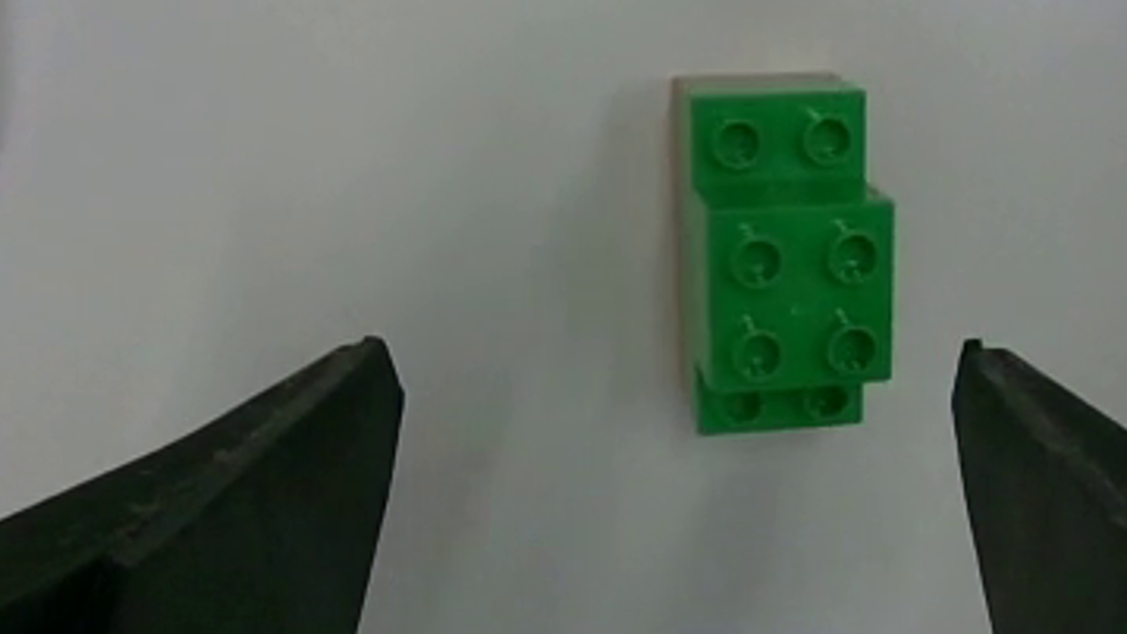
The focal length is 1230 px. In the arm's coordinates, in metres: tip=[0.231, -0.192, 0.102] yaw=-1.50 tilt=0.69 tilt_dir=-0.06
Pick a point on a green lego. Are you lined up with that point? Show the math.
Green lego: pixel (789, 236)
Spot straight below the gripper: (639, 225)
Offset right in the picture ≈ 0.023 m
Offset up in the picture ≈ 0.006 m
Picture right, in the arm's axes = (cos(yaw), sin(yaw)) = (cos(-1.50), sin(-1.50)) = (0.071, -0.997)
Picture up, in the arm's axes = (-sin(yaw), cos(yaw)) = (0.997, 0.071)
Move = offset right × picture right + offset up × picture up = 0.023 × (0.071, -0.997) + 0.006 × (0.997, 0.071) = (0.008, -0.023) m
Goal = tip + move = (0.231, -0.192) + (0.008, -0.023) = (0.239, -0.215) m
Distance to move = √(0.008² + (-0.023)²) = 0.024 m
Lined up (within 0.02 m)? 0.024 ≥ 0.02, so no
